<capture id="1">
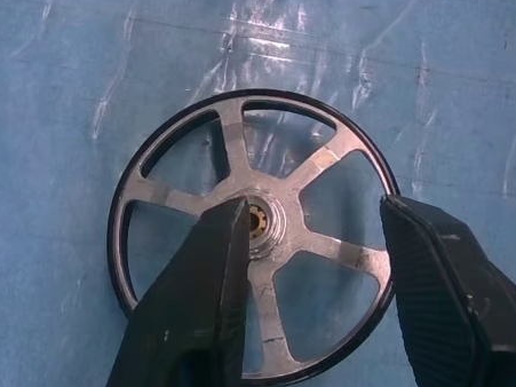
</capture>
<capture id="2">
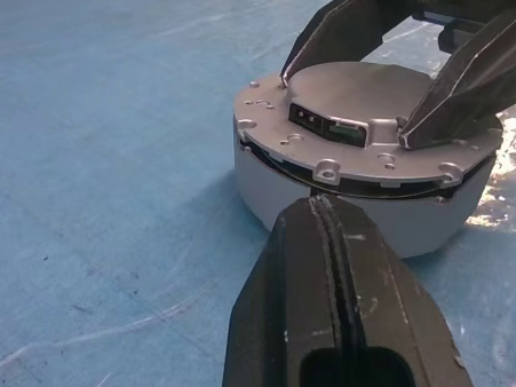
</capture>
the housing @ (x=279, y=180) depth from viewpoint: 14 centimetres.
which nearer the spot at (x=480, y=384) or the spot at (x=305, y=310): The spot at (x=305, y=310).
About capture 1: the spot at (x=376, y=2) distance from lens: 17 centimetres.
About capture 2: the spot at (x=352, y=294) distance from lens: 7 centimetres.
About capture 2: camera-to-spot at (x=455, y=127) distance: 13 centimetres.
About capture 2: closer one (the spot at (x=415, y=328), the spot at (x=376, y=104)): The spot at (x=415, y=328).
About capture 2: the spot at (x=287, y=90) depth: 16 centimetres.
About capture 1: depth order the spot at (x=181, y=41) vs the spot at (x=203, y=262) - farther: The spot at (x=181, y=41).
